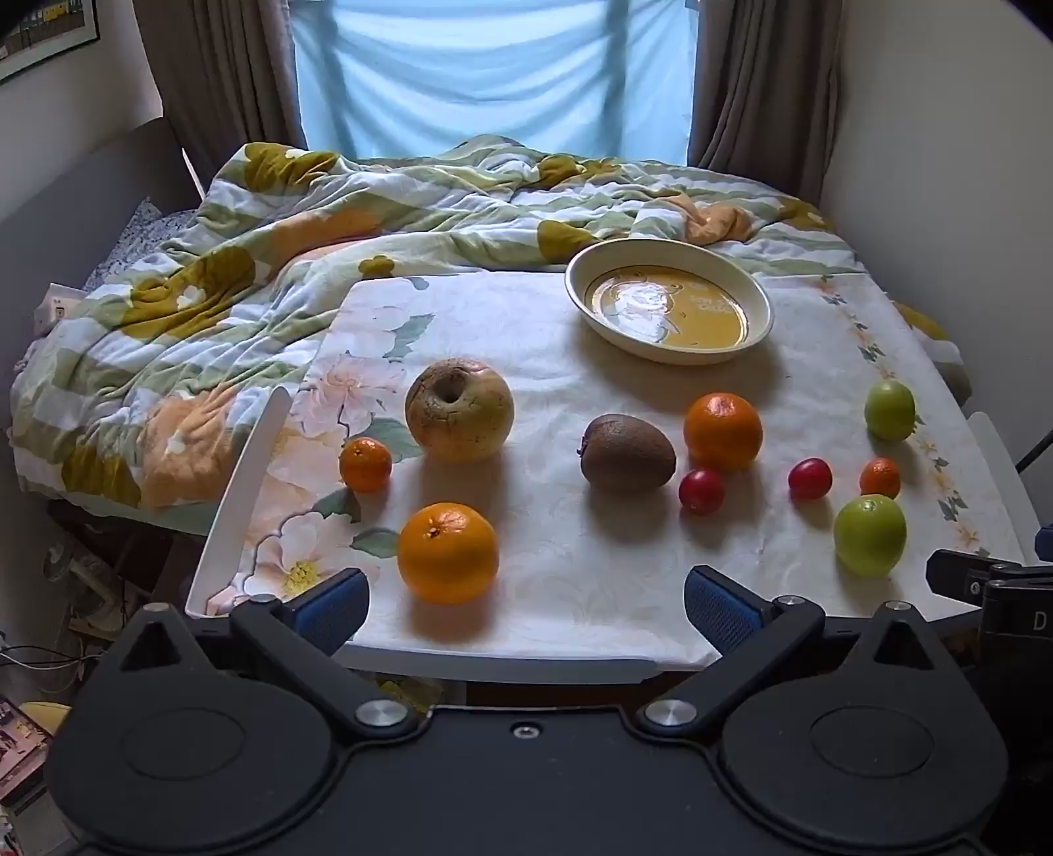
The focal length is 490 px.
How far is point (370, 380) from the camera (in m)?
0.39
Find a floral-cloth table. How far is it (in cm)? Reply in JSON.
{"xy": [539, 566], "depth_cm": 28.7}
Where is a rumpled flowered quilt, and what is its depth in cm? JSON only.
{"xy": [264, 263], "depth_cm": 83.9}
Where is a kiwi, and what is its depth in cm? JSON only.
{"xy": [627, 453], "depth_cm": 29.4}
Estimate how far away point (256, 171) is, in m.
0.88
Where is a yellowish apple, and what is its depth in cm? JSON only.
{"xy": [460, 408], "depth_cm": 29.3}
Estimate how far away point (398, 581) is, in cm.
28.1
